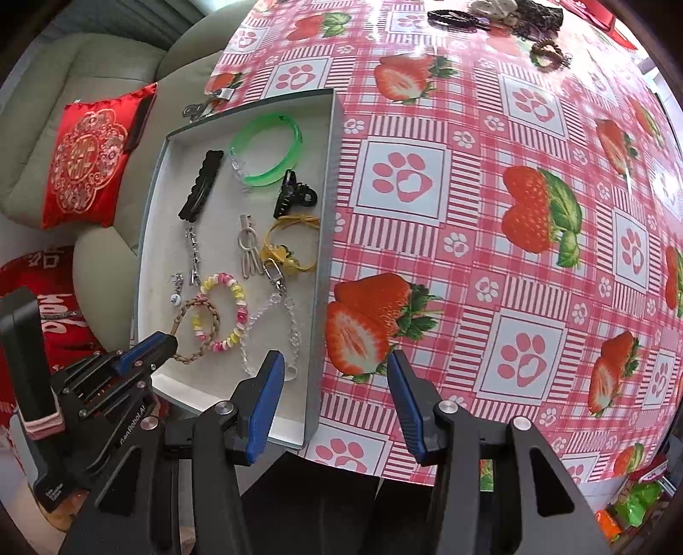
- depth to the spot at x=221, y=427: 6.8 cm
- foreground pick, the spot at x=369, y=281 vs the spot at x=132, y=148: The spot at x=369, y=281
- the spot at x=300, y=225 depth from viewpoint: 20.8 cm
- depth reading for the spot at x=281, y=415: 21.5 cm
- sensor-to-spot at x=252, y=354 distance: 21.9 cm
- camera range to the spot at x=174, y=392: 22.7 cm
